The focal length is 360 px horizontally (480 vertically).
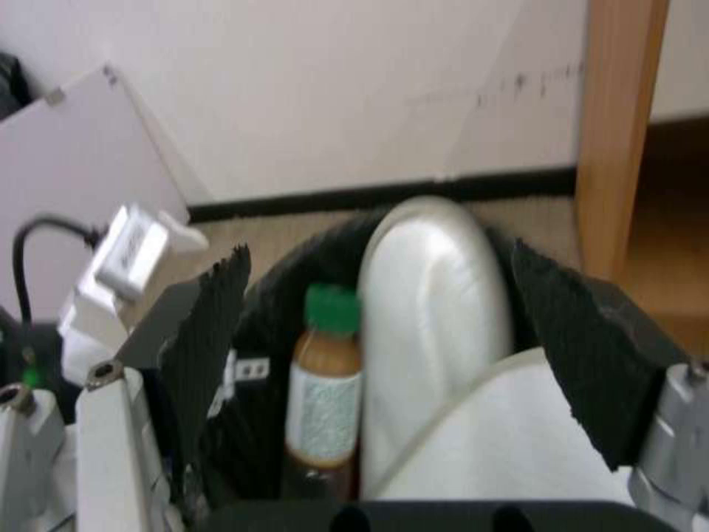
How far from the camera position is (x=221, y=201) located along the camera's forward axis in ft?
3.642

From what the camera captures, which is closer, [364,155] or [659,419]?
[659,419]

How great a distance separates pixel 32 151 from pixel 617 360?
3.518 ft

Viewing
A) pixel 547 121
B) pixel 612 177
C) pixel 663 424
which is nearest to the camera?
pixel 663 424

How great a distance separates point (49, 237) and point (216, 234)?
1.274 feet

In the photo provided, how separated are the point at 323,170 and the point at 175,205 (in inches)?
20.04

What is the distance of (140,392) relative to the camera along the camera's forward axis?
0.242 ft

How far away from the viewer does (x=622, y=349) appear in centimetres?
8.4

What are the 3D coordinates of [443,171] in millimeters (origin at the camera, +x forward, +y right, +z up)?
(843, 203, 163)

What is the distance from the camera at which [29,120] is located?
798 millimetres

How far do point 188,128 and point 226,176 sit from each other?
13.5cm

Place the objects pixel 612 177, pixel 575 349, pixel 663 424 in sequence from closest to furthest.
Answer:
pixel 663 424
pixel 575 349
pixel 612 177

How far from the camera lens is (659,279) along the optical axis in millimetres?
533

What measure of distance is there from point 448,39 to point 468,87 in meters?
0.083

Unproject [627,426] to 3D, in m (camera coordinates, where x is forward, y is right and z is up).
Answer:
(0.083, 0.062, -0.028)

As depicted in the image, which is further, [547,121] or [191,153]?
[191,153]

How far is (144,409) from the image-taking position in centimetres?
7.5

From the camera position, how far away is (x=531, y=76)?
68.9cm

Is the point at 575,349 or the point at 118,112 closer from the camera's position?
the point at 575,349

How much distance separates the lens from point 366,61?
765mm

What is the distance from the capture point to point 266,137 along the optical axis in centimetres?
94.0

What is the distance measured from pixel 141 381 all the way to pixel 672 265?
0.694 metres

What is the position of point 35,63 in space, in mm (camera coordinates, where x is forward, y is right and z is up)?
(1047, -927, 438)
